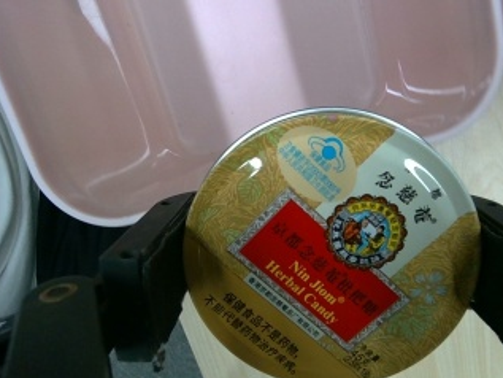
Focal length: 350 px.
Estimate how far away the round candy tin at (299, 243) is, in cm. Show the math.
True size ~ 6.2 cm
Edge pixels: (184, 243), (478, 243)
Size in pixels = 478 - 184 = 294 px
Distance = focal length * true size / size in pixels = 350 * 6.2 / 294 = 7.4 cm
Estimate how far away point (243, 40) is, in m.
0.221
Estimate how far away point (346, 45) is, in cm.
22.2
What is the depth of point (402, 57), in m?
0.225
